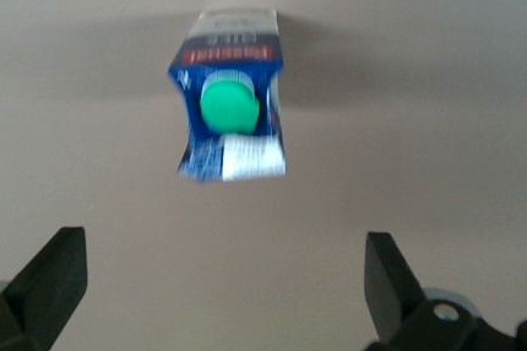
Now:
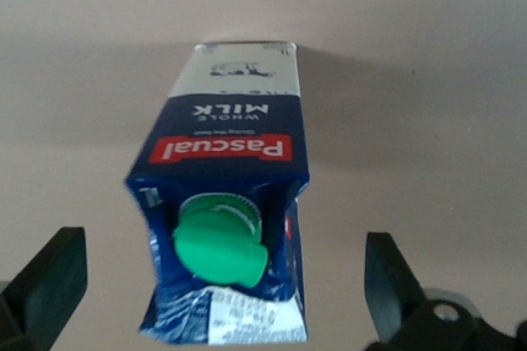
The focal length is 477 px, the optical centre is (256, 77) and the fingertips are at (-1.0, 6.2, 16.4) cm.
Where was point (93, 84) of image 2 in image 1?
[120, 47]
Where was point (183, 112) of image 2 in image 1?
[199, 41]
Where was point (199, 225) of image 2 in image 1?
[215, 93]
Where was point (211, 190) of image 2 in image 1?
[222, 76]
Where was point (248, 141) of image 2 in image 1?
[244, 52]
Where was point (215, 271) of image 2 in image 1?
[226, 120]
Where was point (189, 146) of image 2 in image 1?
[206, 54]
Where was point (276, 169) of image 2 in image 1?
[262, 62]
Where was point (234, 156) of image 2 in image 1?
[236, 58]
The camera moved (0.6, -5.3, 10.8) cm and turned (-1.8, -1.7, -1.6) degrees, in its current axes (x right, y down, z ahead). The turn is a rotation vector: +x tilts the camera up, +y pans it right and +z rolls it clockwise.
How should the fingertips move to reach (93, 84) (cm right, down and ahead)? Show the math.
Match in image 1: (120, 47)
Lens distortion: small
Without the rotation = (120, 47) rotated by (1.8, 1.7, 1.6) degrees = (136, 29)
Disparity in y = 29 − 84 = -55 px
Pixels from centre = 29 − 77 = -48 px
Depth = (focal length × move down − pixels from centre × move ahead) ÷ disparity = (477 × (-5.3) − (-48) × 10.8) ÷ (-55) = (-2528.1 − (-518.4)) ÷ (-55) = -2009.7 ÷ (-55) = 36.5 cm
Right of the camera = (x − centre x) × depth ÷ focal length = (93 − 256) × 36.5 ÷ 477 = -12.5 cm
Down from the camera = (y − centre y) × depth ÷ focal length = (84 − 77) × 36.5 ÷ 477 = 0.5 cm
From the fingertips = (right, down, depth) − fingertips = (-12.5, 0.5, 36.5) − (-1.0, 6.2, 16.4) = (-11.5, -5.7, 20.1) cm
Is that point where the fingertips would close? no
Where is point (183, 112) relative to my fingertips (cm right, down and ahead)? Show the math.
Match in image 1: (199, 41)
Lens distortion: small
Without the rotation = (199, 41) rotated by (1.8, 1.7, 1.6) degrees = (214, 25)
Disparity in y = 25 − 112 = -87 px
Pixels from centre = 25 − 77 = -52 px
Depth = (focal length × move down − pixels from centre × move ahead) ÷ disparity = (477 × (-5.3) − (-52) × 10.8) ÷ (-87) = (-2528.1 − (-561.6)) ÷ (-87) = -1966.5 ÷ (-87) = 22.6 cm
Right of the camera = (x − centre x) × depth ÷ focal length = (183 − 256) × 22.6 ÷ 477 = -3.5 cm
Down from the camera = (y − centre y) × depth ÷ focal length = (112 − 77) × 22.6 ÷ 477 = 1.7 cm
From the fingertips = (right, down, depth) − fingertips = (-3.5, 1.7, 22.6) − (-1.0, 6.2, 16.4) = (-2.5, -4.5, 6.2) cm
Is that point where the fingertips would close? no
